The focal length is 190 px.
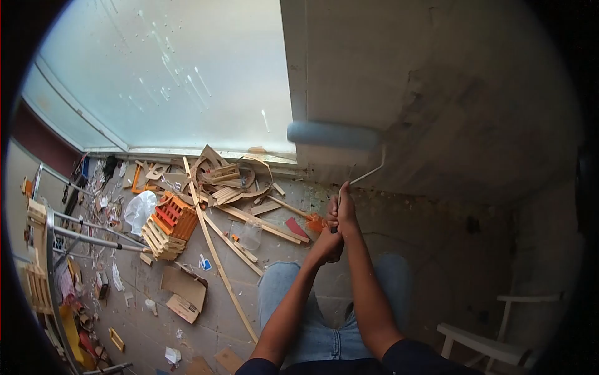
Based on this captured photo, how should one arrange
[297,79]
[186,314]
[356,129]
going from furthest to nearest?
[186,314]
[356,129]
[297,79]

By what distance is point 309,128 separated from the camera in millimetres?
460

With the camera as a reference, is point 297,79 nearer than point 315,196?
Yes

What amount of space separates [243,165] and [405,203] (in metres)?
0.812

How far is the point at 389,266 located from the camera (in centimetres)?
40.5

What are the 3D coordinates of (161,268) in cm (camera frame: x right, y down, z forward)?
(-72.0, 42.0, 74.4)

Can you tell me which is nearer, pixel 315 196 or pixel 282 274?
pixel 282 274

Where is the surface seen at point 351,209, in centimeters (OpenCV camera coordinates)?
(12.0, 4.8, 42.4)

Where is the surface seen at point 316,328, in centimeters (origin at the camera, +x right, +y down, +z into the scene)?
(4.9, 37.2, 41.1)

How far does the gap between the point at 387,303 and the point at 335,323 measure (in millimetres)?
496

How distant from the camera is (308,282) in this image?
1.314ft

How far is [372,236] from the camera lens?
78.9 cm

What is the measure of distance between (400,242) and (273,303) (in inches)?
25.51

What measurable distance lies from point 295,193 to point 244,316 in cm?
62.2

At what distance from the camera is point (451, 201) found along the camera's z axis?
782mm

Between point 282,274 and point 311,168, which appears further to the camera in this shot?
point 311,168

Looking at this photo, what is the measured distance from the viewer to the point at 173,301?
26.26 inches

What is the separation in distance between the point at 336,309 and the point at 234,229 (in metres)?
0.583

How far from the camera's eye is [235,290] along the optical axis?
73.1 cm

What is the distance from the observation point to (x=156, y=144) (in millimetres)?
868

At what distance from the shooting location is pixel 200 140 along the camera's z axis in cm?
80.4

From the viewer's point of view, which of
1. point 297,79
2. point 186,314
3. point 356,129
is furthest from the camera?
point 186,314

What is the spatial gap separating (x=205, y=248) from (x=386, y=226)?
2.789 ft
